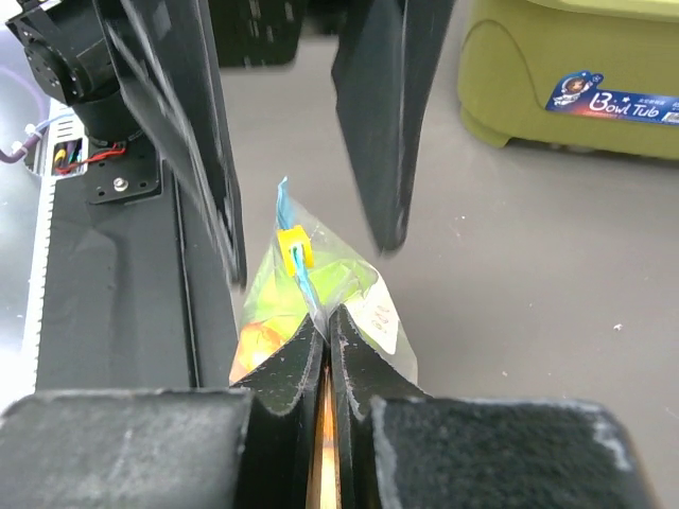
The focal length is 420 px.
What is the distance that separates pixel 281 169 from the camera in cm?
42.9

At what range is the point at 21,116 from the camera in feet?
1.559

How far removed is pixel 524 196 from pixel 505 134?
0.067 meters

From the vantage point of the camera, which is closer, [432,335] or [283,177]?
[432,335]

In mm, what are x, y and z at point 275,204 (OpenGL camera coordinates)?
(-62, 53, -406)

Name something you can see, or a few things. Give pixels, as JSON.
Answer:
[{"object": "light-blue zip strip", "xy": [305, 285]}]

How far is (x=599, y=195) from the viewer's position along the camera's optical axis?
40.4 cm

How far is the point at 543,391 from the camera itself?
0.311 m

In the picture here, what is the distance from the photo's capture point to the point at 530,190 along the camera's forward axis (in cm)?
40.9

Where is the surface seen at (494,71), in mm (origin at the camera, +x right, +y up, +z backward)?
(138, 166, -367)

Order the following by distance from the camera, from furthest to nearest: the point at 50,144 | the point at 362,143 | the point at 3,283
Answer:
the point at 50,144, the point at 3,283, the point at 362,143

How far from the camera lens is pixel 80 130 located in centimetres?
46.0

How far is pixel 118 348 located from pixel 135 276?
66mm

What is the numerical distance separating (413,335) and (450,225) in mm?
117

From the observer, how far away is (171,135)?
5.12 inches

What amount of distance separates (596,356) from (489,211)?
154 mm

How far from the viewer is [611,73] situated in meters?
0.329

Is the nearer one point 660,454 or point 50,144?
point 660,454
